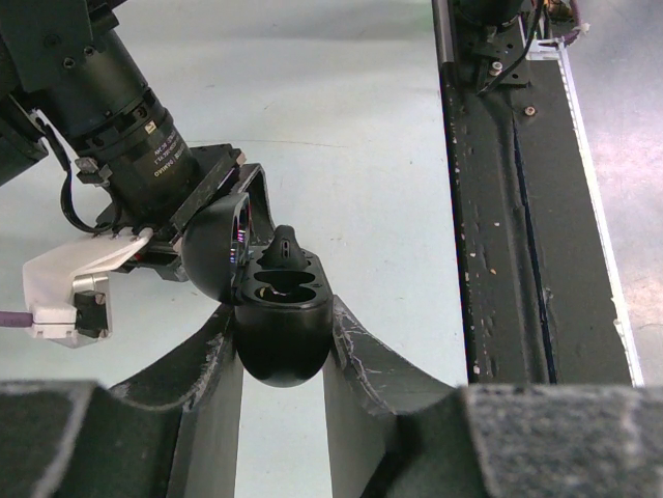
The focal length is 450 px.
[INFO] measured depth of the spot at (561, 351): 0.361 metres
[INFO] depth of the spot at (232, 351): 0.103 metres
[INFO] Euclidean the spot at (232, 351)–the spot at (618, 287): 0.385 metres
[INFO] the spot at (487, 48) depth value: 0.462 metres
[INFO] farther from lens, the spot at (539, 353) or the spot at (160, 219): the spot at (539, 353)
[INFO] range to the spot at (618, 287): 0.387 metres
